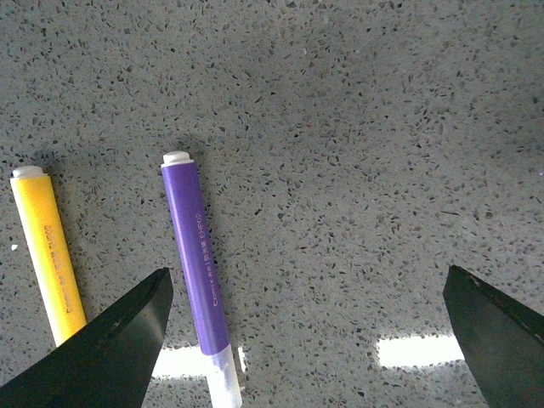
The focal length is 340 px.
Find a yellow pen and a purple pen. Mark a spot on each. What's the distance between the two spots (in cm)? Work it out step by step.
Yellow pen: pixel (31, 183), depth ≈ 15.7 cm
Purple pen: pixel (180, 174), depth ≈ 15.0 cm
Offset in the image plane ≈ 7.2 cm
Depth offset = 15.7 − 15.0 = 0.7 cm
Total distance = √(offset in the image plane² + depth offset²) = √(7.2² + 0.7²) = 7.2 cm
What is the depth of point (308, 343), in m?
0.168
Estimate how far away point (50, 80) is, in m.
0.164
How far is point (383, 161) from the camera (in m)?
0.154
